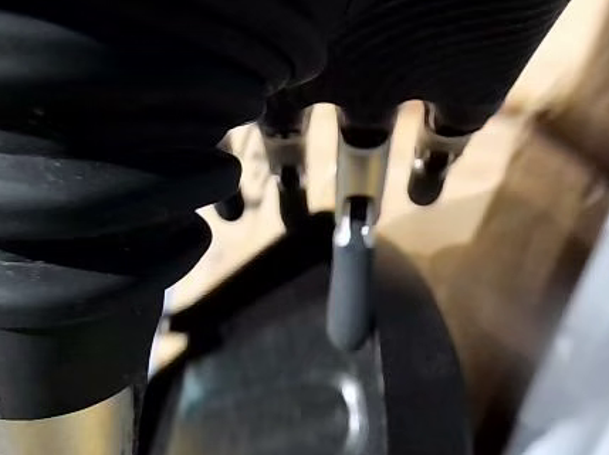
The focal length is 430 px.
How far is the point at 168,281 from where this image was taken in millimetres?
66

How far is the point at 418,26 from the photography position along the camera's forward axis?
0.074 m

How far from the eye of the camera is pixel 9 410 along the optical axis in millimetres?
65

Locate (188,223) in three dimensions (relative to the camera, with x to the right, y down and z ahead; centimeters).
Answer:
(-1.9, -0.1, 7.0)

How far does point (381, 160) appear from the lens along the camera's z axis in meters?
0.126

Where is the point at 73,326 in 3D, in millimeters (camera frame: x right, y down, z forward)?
(-34, 15, 61)

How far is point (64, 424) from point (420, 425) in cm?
11.8

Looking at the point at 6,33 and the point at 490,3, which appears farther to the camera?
the point at 490,3

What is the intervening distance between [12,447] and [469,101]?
0.115 metres

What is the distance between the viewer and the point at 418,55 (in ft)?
0.271

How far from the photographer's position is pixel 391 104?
0.330ft

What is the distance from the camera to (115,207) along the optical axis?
0.054 metres

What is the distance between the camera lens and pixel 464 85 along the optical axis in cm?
9.5

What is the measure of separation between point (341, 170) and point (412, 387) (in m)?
0.081

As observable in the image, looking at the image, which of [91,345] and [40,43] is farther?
[91,345]

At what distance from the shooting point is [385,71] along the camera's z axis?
86 millimetres

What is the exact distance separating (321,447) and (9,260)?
148 millimetres

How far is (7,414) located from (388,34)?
89 millimetres

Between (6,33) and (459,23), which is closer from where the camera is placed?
(6,33)

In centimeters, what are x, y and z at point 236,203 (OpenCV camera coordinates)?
(-2.8, -1.0, 18.0)

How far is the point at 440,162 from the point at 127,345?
11.0 cm
